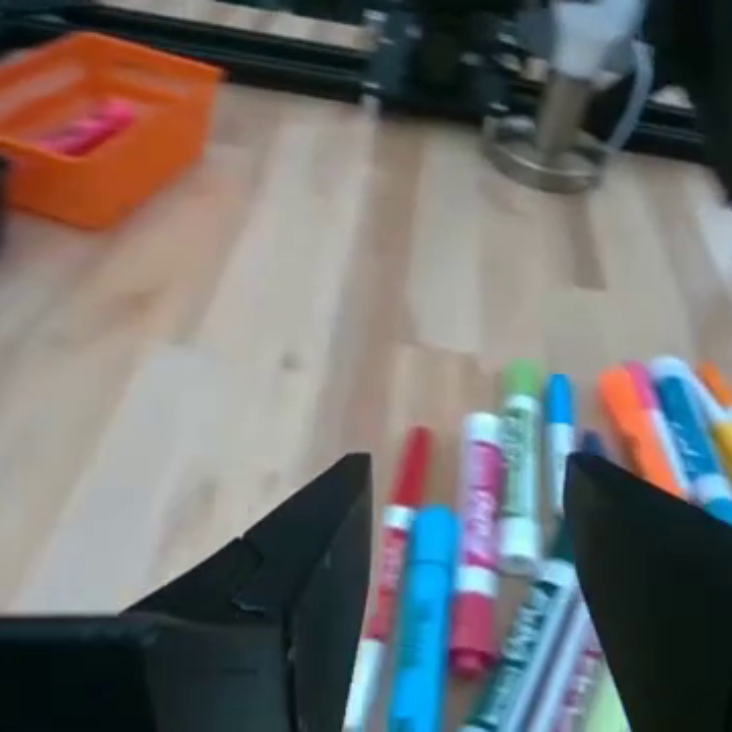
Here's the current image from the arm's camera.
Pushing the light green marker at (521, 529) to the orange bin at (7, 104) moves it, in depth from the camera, farther
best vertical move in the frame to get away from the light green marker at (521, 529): up
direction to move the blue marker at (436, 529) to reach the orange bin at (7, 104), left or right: left
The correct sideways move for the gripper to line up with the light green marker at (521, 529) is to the right.
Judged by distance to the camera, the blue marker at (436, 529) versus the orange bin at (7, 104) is closer.
